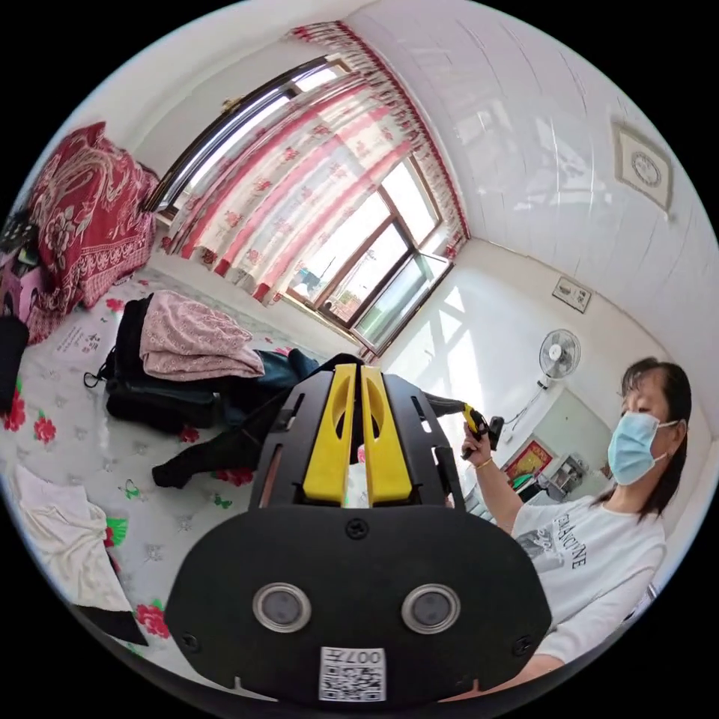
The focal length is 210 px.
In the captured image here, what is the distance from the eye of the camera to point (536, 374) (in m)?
1.687

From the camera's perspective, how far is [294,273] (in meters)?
1.663

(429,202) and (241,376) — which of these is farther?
(429,202)

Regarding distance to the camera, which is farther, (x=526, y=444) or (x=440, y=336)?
(x=440, y=336)

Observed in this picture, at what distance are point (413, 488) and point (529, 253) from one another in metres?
3.068

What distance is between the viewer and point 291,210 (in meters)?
1.333

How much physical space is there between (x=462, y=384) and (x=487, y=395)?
29.7 cm

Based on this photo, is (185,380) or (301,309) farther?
(301,309)

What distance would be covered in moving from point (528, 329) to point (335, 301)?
7.313ft

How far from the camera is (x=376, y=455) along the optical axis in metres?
0.072

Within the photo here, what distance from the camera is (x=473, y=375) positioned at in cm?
208.2

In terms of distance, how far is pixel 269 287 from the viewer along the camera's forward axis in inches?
63.30

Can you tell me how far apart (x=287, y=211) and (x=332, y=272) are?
0.903 metres

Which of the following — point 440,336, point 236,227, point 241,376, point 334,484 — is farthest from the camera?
point 440,336

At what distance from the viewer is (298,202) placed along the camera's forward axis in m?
1.319

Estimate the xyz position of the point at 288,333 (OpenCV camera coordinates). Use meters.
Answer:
(-0.709, -0.317, 1.979)

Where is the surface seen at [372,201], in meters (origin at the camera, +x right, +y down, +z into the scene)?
(0.123, -1.758, 1.845)

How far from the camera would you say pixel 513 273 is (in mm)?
2023

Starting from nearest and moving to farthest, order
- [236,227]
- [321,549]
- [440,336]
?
1. [321,549]
2. [236,227]
3. [440,336]

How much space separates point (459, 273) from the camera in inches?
95.66

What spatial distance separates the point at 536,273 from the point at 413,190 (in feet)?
5.843

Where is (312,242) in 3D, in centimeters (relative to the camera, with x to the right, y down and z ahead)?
(-40.8, -104.1, 157.2)

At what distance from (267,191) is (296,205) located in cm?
27.7
